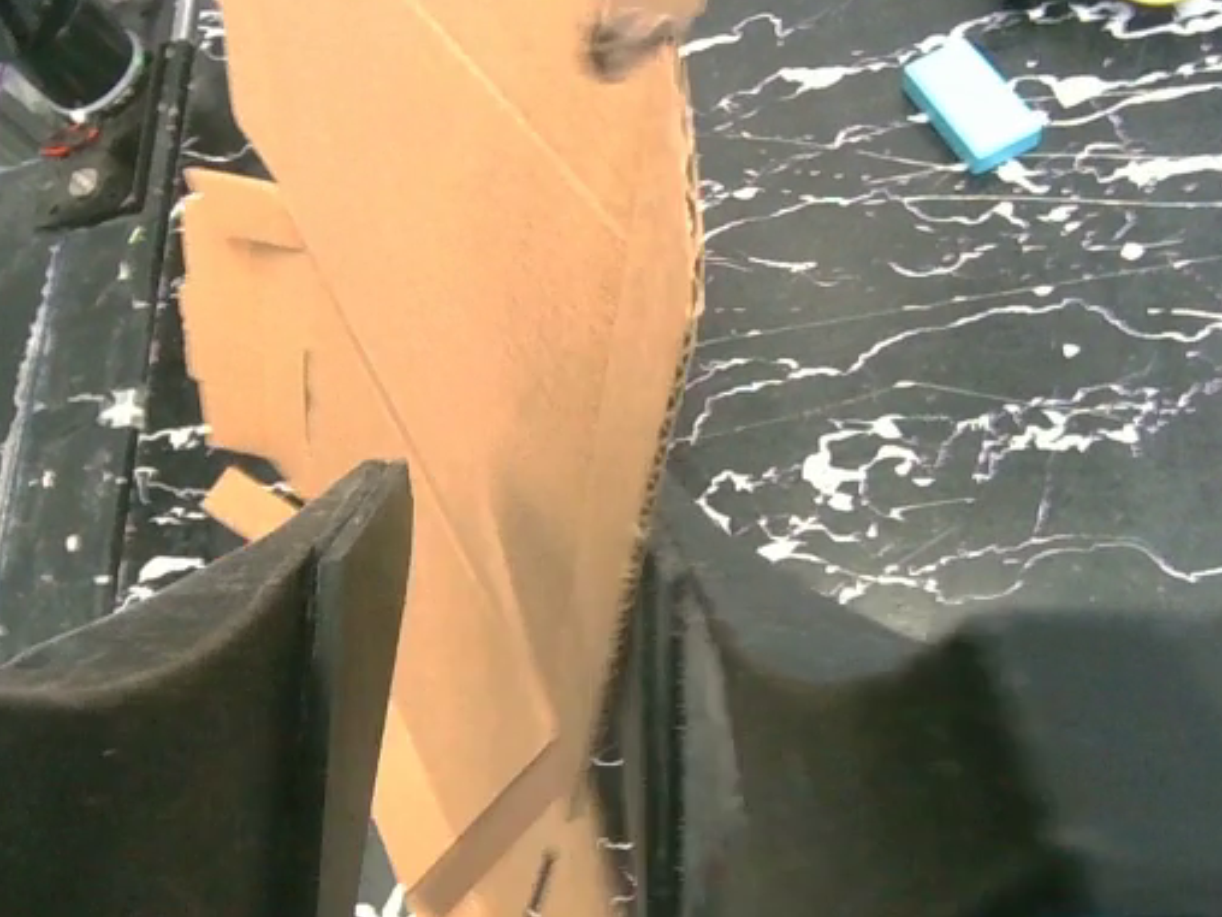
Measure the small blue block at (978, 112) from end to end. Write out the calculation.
Physical span ≈ 5.9 cm
Edges: (928, 53), (1016, 156)
Span in pixels = √((1016 - 928)² + (156 - 53)²) = 135 px
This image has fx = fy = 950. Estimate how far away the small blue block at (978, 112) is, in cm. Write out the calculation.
Depth = focal length · physical span / span in pixels = 950 · 5.9 / 135 = 41.5 cm
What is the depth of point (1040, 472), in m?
0.339
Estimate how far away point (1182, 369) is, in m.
0.340
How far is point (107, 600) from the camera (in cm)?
8.9
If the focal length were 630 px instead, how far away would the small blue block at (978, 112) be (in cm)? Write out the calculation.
Depth = focal length · physical span / span in pixels = 630 · 5.9 / 135 = 27.5 cm
